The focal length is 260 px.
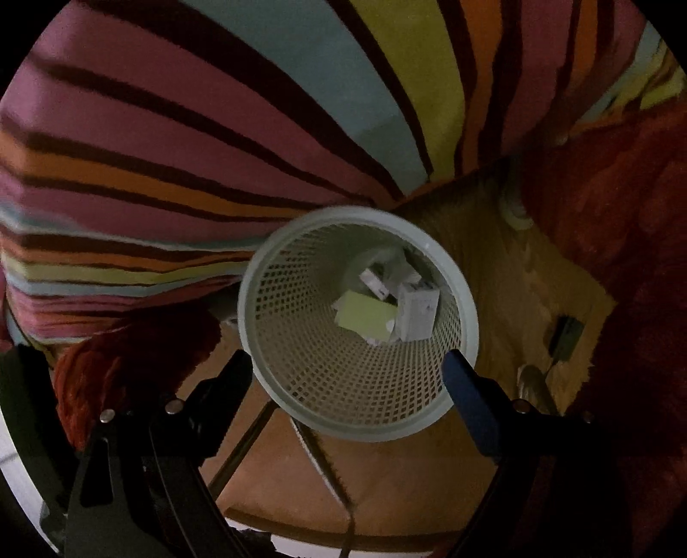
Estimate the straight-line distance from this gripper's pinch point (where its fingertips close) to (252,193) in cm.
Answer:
11.2

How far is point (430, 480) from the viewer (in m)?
0.489

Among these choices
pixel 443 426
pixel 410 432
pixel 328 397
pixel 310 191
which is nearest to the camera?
pixel 310 191

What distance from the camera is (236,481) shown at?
28.95 inches

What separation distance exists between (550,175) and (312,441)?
68.7 centimetres

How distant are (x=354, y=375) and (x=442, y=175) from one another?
0.939 ft

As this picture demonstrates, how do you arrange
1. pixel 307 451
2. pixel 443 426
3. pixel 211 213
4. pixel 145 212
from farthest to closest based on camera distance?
pixel 307 451, pixel 443 426, pixel 211 213, pixel 145 212

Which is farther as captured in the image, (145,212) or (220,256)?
(220,256)

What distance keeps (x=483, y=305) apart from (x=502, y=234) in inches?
4.90

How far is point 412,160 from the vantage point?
0.179 m

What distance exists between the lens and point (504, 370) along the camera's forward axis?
16.01 inches

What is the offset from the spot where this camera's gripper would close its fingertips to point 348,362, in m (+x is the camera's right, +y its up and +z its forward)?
(-0.002, -0.088, 0.261)

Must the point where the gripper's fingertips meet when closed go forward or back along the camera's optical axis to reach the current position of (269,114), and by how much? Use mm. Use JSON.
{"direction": "back", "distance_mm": 33}

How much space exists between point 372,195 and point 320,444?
60.0 cm

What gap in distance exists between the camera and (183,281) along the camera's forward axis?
10.38 inches

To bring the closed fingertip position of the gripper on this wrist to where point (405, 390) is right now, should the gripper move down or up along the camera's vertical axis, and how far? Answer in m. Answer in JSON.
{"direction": "down", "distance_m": 0.098}

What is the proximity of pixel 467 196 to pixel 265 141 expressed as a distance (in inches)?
14.69

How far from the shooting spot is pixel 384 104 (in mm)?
110

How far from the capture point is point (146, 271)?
0.185m

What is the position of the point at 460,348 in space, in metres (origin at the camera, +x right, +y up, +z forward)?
(0.104, -0.063, 0.227)

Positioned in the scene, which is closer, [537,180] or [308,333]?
[537,180]

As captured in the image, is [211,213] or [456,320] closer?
[211,213]

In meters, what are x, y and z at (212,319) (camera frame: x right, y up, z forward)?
(-0.239, -0.066, 0.415)

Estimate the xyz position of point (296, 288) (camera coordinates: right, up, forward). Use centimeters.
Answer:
(-7.2, -1.0, 35.0)

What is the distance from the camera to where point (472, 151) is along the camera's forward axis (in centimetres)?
19.1

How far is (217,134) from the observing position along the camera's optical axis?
9.4cm

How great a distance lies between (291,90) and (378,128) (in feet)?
0.189
